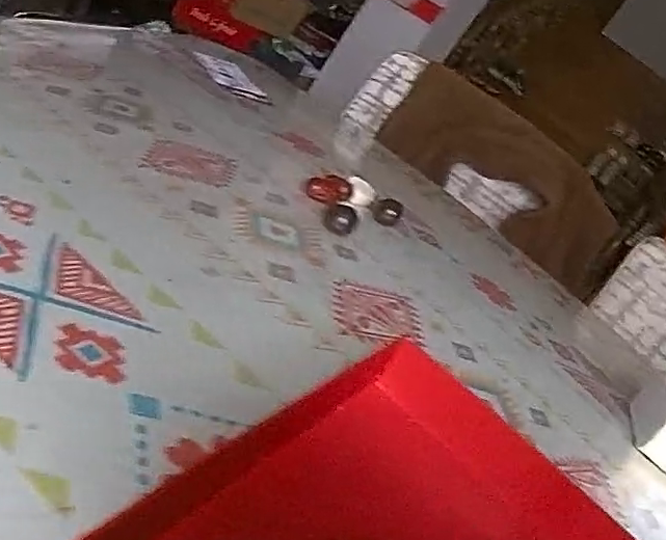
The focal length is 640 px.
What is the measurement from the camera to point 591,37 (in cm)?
396.3

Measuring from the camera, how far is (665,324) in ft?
3.03

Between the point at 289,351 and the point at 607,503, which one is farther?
the point at 607,503

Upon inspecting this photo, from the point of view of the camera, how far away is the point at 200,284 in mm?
336

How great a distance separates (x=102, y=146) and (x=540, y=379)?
0.37 m

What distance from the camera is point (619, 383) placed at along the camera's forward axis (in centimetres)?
59.0

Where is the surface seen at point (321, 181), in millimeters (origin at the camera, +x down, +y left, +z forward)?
(-74, 10, 530)

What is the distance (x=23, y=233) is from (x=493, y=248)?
538 millimetres

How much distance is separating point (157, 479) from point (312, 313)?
0.570 feet

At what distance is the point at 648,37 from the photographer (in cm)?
426.3

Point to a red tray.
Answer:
[222, 475]

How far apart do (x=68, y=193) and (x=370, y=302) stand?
0.673ft

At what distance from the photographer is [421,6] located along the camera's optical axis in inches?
98.56

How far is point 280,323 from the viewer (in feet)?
1.13

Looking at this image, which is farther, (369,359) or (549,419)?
(549,419)

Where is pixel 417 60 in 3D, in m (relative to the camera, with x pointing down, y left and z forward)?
(-0.353, -0.130, 1.019)

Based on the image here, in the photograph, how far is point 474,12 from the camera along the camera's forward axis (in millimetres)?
2674

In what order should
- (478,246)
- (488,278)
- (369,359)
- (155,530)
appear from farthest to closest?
(478,246), (488,278), (369,359), (155,530)
